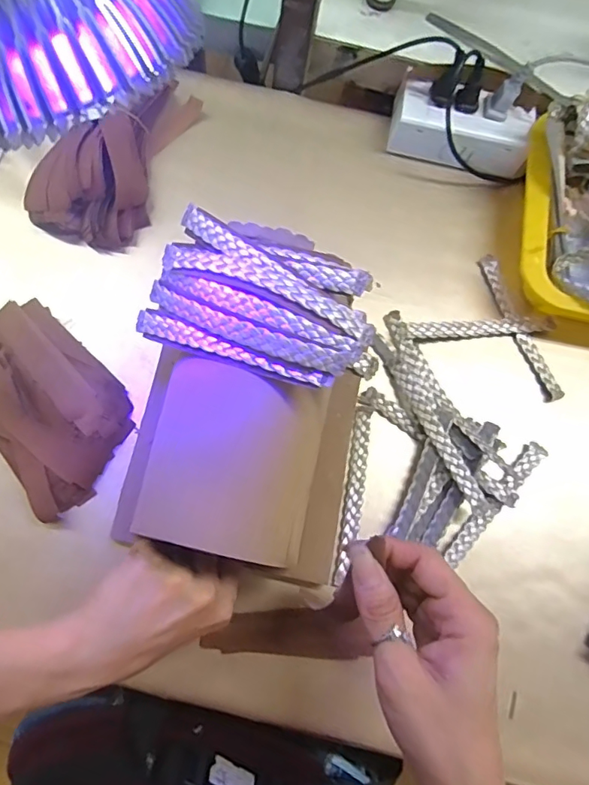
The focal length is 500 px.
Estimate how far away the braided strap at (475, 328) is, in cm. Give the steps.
Edge pixels: (408, 333), (540, 327)
Physical span ≈ 11.1 cm
Apparent span = √((540 − 408)² + (333 − 327)²) = 132 px
Distance = focal length × physical span / apparent span = 500 × 11.1 / 132 = 42.0 cm
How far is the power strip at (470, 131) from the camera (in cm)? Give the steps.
Edge pixels: (392, 114), (528, 141)
Physical span ≈ 12.8 cm
Apparent span = √((528 − 392)² + (141 − 114)²) = 139 px
Distance = focal length × physical span / apparent span = 500 × 12.8 / 139 = 46.0 cm
